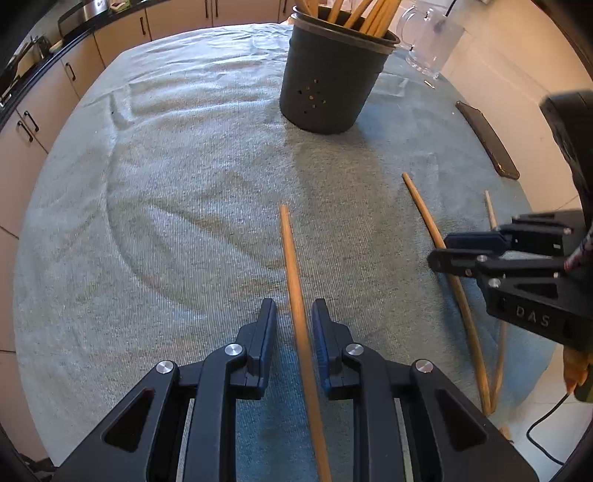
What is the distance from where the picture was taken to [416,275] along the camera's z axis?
0.478ft

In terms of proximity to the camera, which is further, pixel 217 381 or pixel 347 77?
pixel 347 77

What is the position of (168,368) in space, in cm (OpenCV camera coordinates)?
(-4.5, 4.3, 6.3)

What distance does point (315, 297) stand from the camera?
0.432ft

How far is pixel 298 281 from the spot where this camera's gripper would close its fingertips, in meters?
0.015

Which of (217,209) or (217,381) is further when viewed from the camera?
(217,209)

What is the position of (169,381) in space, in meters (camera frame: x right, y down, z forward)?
(-0.041, 0.045, 0.058)

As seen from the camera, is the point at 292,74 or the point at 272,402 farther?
the point at 292,74

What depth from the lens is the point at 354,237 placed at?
14.8 cm

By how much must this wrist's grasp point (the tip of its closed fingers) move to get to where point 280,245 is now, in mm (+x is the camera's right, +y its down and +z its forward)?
(-9, -36, 9)

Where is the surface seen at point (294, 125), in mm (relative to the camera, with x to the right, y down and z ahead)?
(0, -105, 177)

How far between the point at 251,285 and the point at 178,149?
0.123 meters

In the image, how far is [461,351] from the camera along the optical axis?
129mm

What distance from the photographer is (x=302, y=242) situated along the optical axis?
142 millimetres

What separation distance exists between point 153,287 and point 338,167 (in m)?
0.155

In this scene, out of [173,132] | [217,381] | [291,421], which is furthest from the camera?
[173,132]

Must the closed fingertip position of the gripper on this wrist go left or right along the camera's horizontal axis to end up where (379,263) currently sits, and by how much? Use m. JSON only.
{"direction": "right", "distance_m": 0.057}

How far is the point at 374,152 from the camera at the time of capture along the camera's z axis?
180mm

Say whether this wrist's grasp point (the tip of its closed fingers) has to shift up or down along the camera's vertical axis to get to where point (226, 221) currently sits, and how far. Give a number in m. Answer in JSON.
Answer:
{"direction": "up", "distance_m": 0.051}

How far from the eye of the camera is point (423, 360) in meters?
0.066

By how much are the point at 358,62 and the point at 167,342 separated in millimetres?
211

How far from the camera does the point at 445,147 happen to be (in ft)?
0.680

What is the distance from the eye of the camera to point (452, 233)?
151 millimetres

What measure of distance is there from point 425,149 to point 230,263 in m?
0.220

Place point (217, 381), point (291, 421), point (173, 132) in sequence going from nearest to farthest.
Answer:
point (217, 381) → point (291, 421) → point (173, 132)

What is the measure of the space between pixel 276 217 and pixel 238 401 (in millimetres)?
116

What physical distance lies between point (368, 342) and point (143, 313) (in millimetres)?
139
